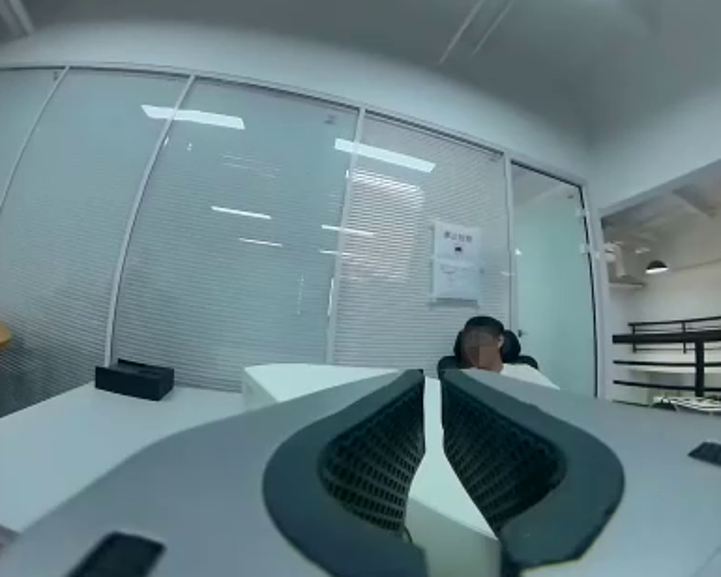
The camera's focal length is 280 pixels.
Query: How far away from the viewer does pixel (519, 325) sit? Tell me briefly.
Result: Pixel (519, 325) sits 1.58 m from the camera.
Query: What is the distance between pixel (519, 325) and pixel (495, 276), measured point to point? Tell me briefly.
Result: Measured in 3D, the distance from pixel (519, 325) to pixel (495, 276) is 0.35 m.
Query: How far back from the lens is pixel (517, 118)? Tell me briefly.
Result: The camera sees pixel (517, 118) at a depth of 1.71 m.
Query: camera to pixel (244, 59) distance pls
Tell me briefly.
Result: The estimated depth of pixel (244, 59) from the camera is 1.36 m.
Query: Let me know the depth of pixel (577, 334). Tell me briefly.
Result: In this image, the depth of pixel (577, 334) is roughly 1.69 m.
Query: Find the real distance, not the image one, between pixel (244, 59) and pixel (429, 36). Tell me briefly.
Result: Pixel (244, 59) and pixel (429, 36) sit about 1.38 m from each other.
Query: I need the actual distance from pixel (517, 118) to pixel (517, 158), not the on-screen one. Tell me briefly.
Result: Measured point to point, pixel (517, 118) and pixel (517, 158) are 0.40 m apart.
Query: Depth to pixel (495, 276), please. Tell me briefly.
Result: Relative to the camera, pixel (495, 276) sits at a depth of 1.56 m.
